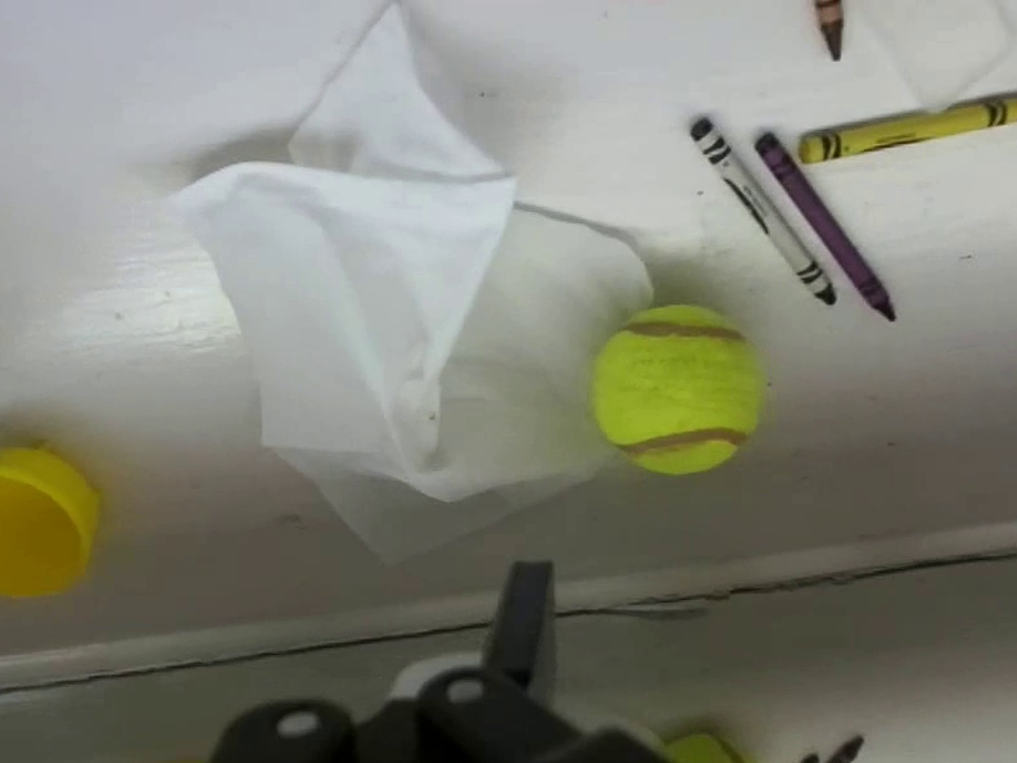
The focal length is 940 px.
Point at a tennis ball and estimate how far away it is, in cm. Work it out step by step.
Position in the image: (678, 389)
Endpoints: (616, 332), (739, 449)
Apparent size = √((739 − 616)² + (449 − 332)²) = 170 px
Real size ≈ 6.1 cm
Depth = focal length × real size ÷ apparent size = 940 × 6.1 ÷ 170 = 33.7 cm
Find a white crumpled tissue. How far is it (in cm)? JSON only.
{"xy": [358, 297], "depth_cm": 35.9}
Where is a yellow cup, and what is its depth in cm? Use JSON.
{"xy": [13, 520], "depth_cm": 37.9}
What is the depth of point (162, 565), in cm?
42.2
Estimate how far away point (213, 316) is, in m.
0.36
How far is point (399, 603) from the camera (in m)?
0.45
